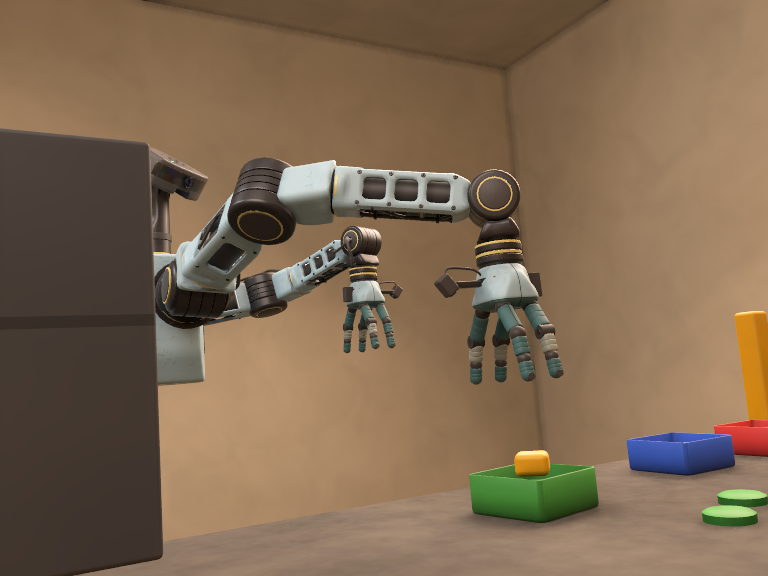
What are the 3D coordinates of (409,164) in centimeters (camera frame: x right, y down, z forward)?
(16.6, -80.4, 448.3)

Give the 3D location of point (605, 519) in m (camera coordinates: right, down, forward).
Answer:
(0.283, 0.296, 0.880)

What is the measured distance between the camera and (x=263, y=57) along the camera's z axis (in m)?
4.090

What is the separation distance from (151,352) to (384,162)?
4.120 m

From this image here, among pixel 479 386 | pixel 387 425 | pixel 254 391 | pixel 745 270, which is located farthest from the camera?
pixel 479 386

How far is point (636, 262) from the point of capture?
397.9 cm

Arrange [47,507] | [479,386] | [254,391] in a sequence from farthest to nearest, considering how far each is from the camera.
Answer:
1. [479,386]
2. [254,391]
3. [47,507]

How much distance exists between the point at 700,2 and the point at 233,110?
8.499ft

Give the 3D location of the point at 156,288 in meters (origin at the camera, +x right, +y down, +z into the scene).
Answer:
(-0.386, 0.001, 1.168)

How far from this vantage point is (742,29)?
3.407 m

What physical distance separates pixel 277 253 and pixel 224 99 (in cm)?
92.9

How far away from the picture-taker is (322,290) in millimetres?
4048

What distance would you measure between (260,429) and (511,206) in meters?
3.131

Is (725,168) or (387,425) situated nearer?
(725,168)

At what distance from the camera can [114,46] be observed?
367.4cm

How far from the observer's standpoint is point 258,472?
370.5 centimetres

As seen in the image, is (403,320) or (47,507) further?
(403,320)

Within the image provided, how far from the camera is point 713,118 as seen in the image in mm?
3547

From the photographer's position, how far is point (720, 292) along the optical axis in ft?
11.532

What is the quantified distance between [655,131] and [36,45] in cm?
332.2

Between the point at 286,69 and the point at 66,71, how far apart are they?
1229mm

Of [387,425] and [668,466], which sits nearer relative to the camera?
[668,466]

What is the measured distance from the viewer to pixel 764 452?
4.222 feet
